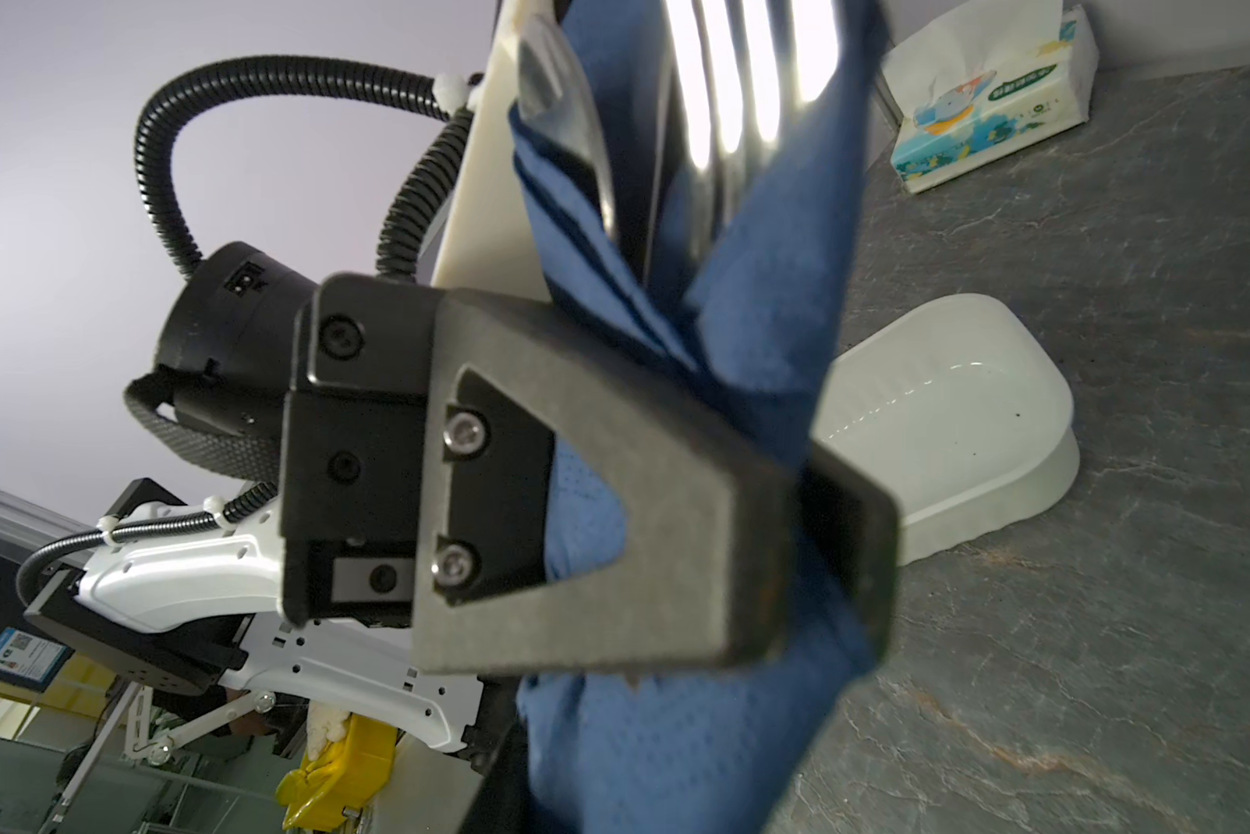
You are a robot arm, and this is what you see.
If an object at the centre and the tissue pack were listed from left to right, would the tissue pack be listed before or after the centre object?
after
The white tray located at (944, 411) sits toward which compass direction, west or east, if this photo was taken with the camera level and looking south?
west
